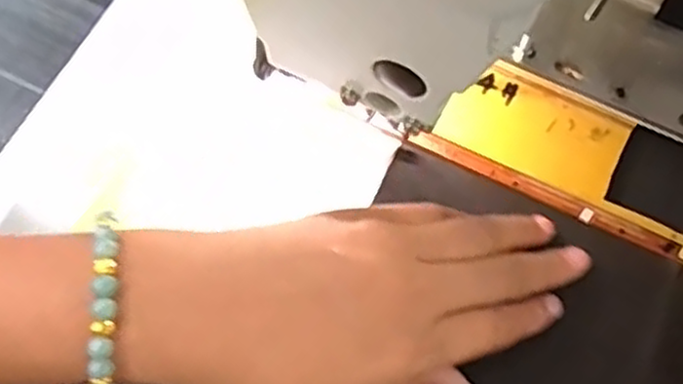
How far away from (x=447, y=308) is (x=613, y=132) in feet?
0.423

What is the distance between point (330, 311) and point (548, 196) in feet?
0.416

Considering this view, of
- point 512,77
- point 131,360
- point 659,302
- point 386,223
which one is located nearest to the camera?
point 131,360

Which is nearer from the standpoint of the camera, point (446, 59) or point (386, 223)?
point (446, 59)

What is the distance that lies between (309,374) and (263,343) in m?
0.020

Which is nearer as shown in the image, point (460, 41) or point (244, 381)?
point (460, 41)

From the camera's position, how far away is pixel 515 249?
0.285 m

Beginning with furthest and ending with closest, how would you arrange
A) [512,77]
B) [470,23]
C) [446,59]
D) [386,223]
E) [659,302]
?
[512,77]
[659,302]
[386,223]
[446,59]
[470,23]

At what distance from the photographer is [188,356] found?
240 mm

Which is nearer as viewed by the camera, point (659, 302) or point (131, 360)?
point (131, 360)

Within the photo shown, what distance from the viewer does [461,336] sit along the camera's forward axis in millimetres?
263

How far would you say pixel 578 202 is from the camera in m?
0.320

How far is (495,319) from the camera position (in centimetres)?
27.3

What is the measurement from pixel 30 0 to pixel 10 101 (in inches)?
2.18

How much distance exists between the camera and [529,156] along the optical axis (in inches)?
12.92

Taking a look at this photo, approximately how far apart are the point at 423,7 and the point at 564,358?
0.565 ft

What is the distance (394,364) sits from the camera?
0.824 feet

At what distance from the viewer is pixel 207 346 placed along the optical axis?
241 mm

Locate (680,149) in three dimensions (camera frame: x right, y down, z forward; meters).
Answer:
(0.155, -0.019, 0.328)

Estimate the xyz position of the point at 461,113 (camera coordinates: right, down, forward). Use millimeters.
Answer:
(55, -35, 334)

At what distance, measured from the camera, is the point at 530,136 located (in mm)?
331

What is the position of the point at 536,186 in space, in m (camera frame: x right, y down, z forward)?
(0.088, -0.002, 0.324)

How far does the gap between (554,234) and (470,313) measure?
67mm
